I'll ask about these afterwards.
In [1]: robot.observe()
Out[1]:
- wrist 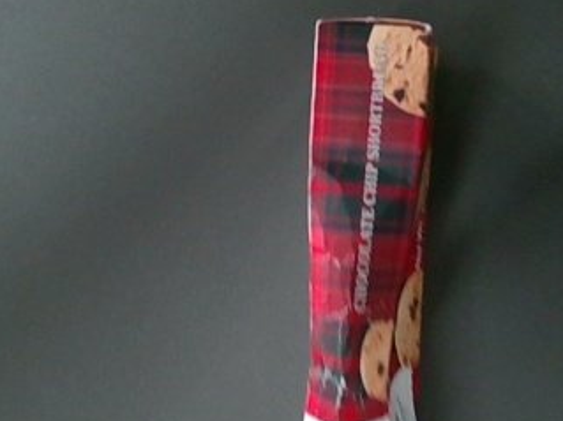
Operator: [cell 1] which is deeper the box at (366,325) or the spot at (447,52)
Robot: The spot at (447,52)
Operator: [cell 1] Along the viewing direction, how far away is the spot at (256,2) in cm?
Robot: About 32.2 cm
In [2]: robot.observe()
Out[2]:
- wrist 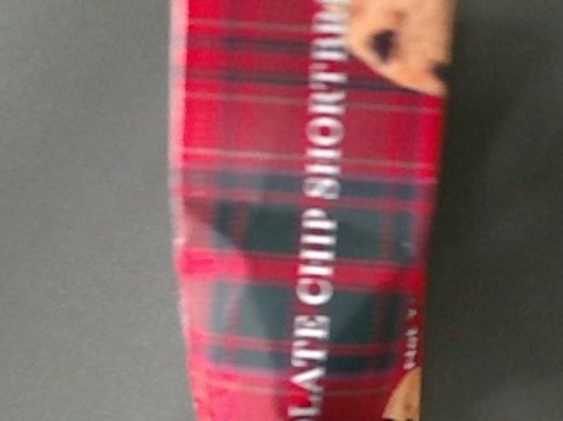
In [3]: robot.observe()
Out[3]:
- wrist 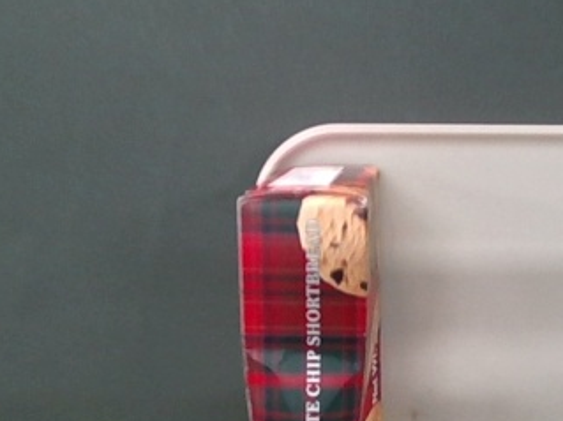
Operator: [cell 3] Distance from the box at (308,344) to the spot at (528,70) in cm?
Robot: About 15.0 cm
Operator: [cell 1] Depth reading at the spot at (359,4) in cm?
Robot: About 31.3 cm
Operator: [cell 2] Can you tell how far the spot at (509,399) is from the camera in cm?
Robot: About 18.1 cm
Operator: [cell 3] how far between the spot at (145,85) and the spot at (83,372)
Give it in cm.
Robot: About 12.1 cm
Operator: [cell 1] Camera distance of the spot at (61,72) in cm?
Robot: About 34.3 cm
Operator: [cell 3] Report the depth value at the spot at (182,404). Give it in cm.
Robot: About 28.8 cm
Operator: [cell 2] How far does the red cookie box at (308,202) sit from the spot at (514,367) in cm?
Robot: About 11.0 cm
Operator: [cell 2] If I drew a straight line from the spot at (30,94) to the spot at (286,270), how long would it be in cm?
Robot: About 12.1 cm
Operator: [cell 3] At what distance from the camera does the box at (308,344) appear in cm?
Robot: About 17.9 cm
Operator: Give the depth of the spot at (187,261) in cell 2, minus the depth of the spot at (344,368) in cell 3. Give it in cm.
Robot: -7.7 cm
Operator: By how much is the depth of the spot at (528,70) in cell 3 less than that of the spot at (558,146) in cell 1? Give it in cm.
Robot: 4.4 cm
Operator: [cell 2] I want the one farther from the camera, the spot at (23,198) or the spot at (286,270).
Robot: The spot at (23,198)
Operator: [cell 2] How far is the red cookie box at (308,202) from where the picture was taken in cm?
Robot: About 9.9 cm
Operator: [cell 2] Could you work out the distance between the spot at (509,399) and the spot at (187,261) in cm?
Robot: About 11.7 cm
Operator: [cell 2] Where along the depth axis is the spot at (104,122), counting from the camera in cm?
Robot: About 18.9 cm
